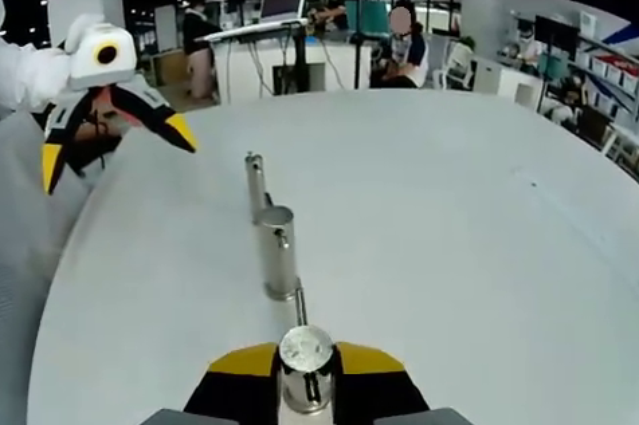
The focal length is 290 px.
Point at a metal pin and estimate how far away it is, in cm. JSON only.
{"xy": [275, 219], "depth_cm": 15.3}
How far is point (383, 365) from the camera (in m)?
0.086
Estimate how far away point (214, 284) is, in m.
0.199
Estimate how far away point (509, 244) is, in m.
0.209
